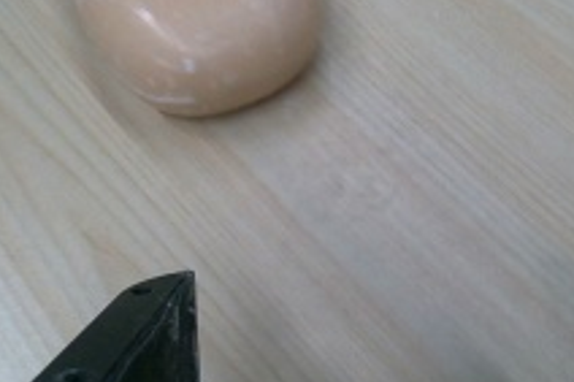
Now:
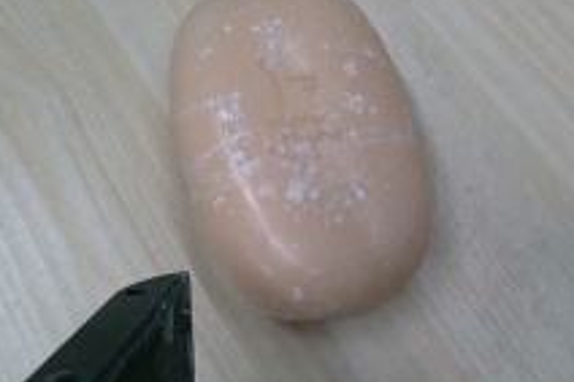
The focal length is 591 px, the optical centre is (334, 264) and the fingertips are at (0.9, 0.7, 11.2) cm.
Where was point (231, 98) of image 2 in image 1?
out of view
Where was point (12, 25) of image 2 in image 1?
out of view
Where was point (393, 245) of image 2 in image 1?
[278, 6]
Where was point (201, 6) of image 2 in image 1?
out of view
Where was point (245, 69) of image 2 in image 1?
out of view
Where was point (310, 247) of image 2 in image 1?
[193, 14]
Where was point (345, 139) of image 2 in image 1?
out of view
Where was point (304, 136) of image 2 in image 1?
out of view
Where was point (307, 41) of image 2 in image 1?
out of view
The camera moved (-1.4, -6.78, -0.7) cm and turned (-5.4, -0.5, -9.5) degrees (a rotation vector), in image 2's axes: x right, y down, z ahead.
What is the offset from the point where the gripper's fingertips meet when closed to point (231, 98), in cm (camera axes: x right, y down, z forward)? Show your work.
In image 1: out of view, so can't triangulate
Estimated depth ≈ 13.9 cm
Right of the camera = (x - centre x) * depth / focal length = (231 - 334) * 13.9 / 591 = -2.4 cm
Down from the camera = (y - centre y) * depth / focal length = (98 - 264) * 13.9 / 591 = -3.9 cm
Offset = (right, down, depth) - fingertips = (-2.4, -3.9, 13.9) - (0.9, 0.7, 11.2) = (-3.3, -4.6, 2.7) cm
Between the fingers? no
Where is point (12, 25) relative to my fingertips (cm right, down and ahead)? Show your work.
In image 1: out of view, so can't triangulate
Estimated depth ≈ 17.0 cm
Right of the camera ≈ -9.4 cm
Down from the camera ≈ -7.0 cm
Offset = (right, down, depth) - fingertips = (-9.4, -7.0, 17.0) - (0.9, 0.7, 11.2) = (-10.3, -7.7, 5.8) cm
Between the fingers? no
